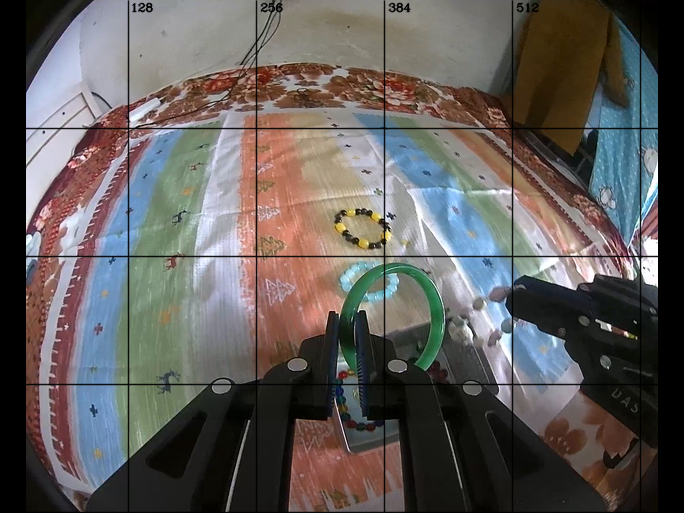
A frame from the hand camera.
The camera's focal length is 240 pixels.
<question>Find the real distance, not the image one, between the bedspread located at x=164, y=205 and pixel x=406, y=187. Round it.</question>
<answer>~0.44m</answer>
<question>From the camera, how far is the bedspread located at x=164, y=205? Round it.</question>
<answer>~0.32m</answer>
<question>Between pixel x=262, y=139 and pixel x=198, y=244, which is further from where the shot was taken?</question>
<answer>pixel x=262, y=139</answer>
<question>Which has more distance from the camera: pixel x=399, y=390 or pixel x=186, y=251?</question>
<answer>pixel x=186, y=251</answer>
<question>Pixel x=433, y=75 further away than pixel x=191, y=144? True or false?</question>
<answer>true</answer>
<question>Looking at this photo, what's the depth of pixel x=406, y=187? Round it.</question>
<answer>~0.42m</answer>
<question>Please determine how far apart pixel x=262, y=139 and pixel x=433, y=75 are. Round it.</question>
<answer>~0.94m</answer>
